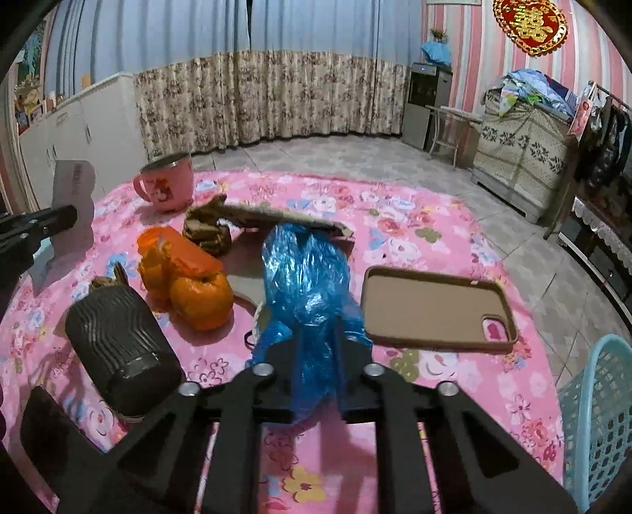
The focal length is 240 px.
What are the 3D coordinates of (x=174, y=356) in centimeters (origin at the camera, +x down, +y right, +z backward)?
(5.7, -8.3, -11.7)

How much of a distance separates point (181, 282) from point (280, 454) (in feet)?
0.41

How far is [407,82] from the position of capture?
6.976 feet

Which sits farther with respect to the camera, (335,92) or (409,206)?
(335,92)

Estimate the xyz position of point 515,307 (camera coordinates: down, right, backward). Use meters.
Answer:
(0.049, 0.205, -0.186)

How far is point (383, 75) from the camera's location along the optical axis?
2026 millimetres

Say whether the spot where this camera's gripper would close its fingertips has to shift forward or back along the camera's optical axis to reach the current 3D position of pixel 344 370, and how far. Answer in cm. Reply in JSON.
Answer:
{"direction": "back", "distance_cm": 5.0}

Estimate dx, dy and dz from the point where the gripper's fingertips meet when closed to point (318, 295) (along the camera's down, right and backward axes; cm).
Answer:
(-1.7, 0.0, -0.3)

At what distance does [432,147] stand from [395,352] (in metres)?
2.52

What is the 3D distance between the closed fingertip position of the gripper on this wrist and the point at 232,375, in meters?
0.07

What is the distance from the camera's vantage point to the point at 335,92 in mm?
2060

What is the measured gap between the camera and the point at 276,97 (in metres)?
1.89

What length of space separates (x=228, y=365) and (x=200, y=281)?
6.1 centimetres

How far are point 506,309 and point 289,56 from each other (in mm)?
2440

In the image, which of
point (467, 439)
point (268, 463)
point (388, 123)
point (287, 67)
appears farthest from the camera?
point (388, 123)

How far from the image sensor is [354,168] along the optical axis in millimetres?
1686

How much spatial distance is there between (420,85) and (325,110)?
1111 mm

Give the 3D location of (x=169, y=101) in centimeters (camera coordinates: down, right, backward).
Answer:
(-134.2, -125.8, -146.4)

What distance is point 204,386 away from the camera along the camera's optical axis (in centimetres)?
13.3

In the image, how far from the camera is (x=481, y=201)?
1464 mm

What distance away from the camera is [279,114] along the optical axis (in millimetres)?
2019

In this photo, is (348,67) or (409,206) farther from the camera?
(348,67)

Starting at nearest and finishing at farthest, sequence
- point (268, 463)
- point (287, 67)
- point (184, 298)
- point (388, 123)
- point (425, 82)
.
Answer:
point (268, 463) < point (184, 298) < point (287, 67) < point (425, 82) < point (388, 123)

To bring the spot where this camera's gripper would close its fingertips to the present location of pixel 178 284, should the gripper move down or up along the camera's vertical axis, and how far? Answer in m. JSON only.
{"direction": "up", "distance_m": 0.020}

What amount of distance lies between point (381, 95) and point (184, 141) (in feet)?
6.85

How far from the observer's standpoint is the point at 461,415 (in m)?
0.05

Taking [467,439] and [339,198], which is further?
[339,198]
